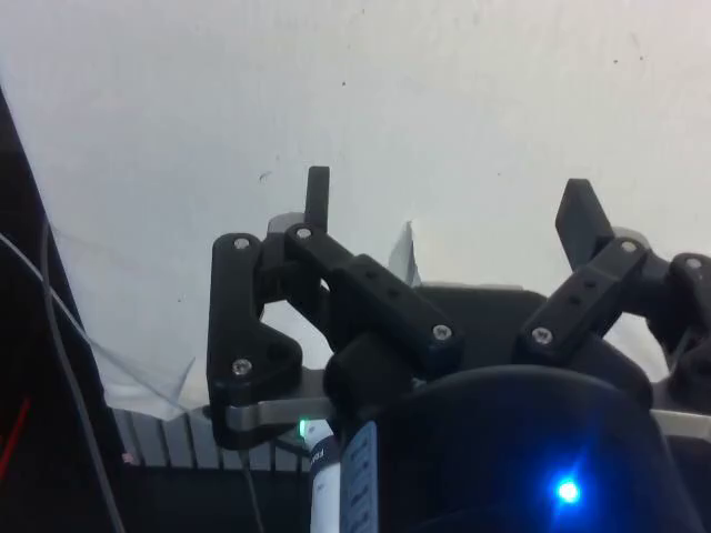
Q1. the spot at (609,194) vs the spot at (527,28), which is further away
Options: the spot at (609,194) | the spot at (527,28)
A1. the spot at (609,194)

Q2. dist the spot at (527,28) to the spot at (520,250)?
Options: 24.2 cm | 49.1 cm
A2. 24.2 cm

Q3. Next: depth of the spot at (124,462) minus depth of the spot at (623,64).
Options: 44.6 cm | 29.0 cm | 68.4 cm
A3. 44.6 cm

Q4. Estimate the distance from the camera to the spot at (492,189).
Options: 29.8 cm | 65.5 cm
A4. 65.5 cm

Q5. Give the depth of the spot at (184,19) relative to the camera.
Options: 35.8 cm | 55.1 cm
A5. 55.1 cm

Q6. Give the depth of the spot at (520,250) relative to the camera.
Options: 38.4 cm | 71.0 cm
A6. 71.0 cm

